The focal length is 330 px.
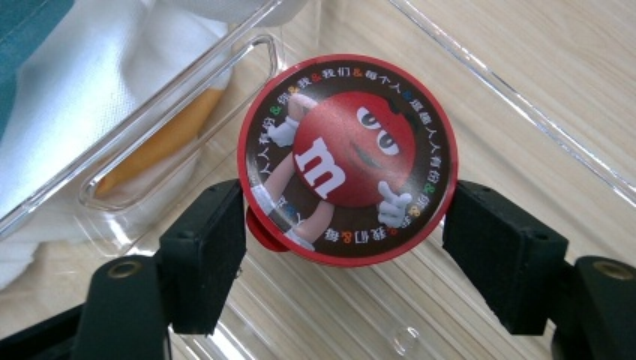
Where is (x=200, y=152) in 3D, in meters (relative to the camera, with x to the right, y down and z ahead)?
(-0.062, -0.014, 0.172)

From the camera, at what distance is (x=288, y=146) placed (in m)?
0.08

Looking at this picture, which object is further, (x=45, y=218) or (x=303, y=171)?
(x=45, y=218)

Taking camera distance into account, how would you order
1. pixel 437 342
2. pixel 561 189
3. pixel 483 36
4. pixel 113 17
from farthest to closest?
pixel 483 36 → pixel 561 189 → pixel 437 342 → pixel 113 17

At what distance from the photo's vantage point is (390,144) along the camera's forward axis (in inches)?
3.11

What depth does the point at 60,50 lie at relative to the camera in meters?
0.11

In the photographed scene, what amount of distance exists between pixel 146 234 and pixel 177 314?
0.11m

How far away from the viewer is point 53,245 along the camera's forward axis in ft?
0.53

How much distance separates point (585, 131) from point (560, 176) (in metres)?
0.03

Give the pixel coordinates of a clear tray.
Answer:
(527, 122)

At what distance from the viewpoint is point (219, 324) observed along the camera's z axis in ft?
0.51

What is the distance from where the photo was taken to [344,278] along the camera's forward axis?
16.2cm

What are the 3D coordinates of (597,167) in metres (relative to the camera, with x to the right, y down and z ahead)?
(0.158, -0.007, 0.183)

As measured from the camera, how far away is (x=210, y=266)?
71mm

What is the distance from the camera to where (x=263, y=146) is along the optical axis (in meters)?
0.08

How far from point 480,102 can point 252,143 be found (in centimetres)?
16.0

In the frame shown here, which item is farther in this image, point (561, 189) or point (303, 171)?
point (561, 189)

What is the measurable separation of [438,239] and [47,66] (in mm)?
179

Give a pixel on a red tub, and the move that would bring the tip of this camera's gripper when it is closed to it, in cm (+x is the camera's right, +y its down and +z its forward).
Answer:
[345,159], offset (-0.2, -1.1, -3.4)
